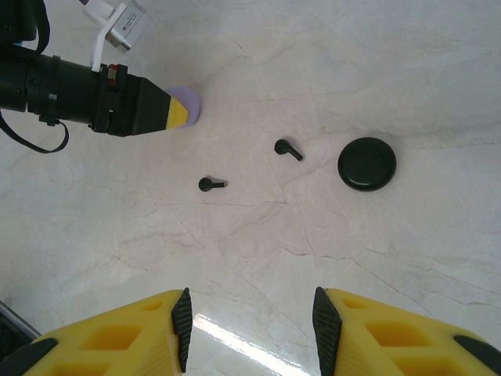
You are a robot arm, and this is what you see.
Q: Provide the 3D position vector of the tiny black stemmed earbud in the camera's frame, axes x right, y down, z forward, in m.
A: (0.042, -0.041, 0.311)
